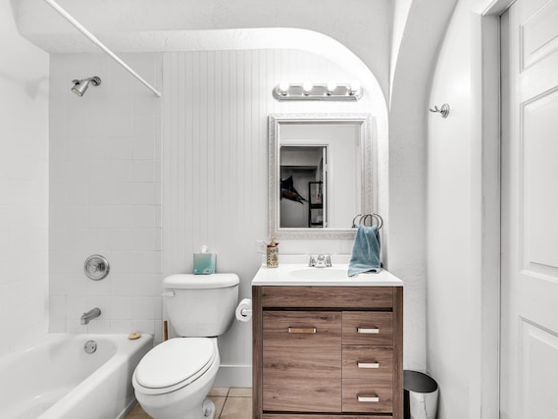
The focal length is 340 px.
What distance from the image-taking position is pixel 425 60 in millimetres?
1775

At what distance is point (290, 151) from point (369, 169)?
52 centimetres

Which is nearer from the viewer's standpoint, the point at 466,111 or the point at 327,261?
the point at 466,111

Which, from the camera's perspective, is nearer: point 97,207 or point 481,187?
point 481,187

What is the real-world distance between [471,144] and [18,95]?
2.43 m

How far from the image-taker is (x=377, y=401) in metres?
1.65

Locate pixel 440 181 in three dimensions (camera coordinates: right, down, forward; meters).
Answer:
(0.82, -0.14, 1.70)

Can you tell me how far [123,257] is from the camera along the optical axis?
2286 millimetres

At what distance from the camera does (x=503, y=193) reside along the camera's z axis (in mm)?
1284

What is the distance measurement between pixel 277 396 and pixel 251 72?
1922 millimetres

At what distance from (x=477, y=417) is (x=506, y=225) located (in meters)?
0.78

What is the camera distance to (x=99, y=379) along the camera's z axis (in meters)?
1.70

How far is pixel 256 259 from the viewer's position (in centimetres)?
226

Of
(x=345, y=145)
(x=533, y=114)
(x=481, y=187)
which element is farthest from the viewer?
(x=345, y=145)

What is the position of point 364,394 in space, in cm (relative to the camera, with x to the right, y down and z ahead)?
(42, 91, 165)

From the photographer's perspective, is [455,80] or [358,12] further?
[358,12]

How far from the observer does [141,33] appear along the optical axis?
2013 mm

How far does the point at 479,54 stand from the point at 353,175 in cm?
101

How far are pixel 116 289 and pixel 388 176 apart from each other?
6.22 ft

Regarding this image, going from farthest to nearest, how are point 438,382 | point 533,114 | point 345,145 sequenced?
point 345,145 > point 438,382 > point 533,114

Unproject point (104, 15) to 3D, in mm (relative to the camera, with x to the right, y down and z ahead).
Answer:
(-1014, -1129, 1997)

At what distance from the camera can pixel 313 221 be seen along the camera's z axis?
2216 millimetres

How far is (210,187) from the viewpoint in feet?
7.39
